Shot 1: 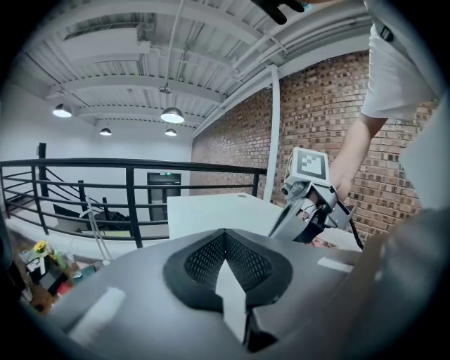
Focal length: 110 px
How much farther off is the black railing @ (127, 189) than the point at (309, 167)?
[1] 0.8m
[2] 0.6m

[2] 0.6m

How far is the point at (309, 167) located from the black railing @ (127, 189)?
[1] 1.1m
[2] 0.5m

[1] 1.1m

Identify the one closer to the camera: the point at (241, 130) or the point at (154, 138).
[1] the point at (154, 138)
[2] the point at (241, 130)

[2] the point at (241, 130)

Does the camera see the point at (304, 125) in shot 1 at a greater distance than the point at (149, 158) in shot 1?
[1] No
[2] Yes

[1] No

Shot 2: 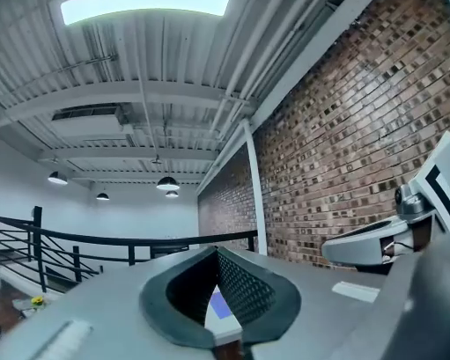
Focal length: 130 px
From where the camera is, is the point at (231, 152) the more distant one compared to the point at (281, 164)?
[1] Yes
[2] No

[1] Yes

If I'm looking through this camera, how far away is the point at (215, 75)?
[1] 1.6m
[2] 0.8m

[1] 1.6m

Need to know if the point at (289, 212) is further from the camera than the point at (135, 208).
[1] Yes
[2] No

[2] No

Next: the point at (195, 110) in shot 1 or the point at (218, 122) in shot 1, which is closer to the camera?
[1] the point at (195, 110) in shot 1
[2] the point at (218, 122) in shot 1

[2] the point at (218, 122) in shot 1

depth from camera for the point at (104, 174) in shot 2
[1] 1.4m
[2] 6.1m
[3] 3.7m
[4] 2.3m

[3] 3.7m

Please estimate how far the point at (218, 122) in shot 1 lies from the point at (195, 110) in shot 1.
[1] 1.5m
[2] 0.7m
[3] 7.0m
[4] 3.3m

[1] 1.5m

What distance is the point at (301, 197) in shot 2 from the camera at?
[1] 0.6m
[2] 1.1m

[2] 1.1m

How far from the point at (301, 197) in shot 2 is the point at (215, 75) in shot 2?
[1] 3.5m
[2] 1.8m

[2] 1.8m

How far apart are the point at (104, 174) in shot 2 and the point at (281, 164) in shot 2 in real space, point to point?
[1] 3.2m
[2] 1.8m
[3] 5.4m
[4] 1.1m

[3] 5.4m

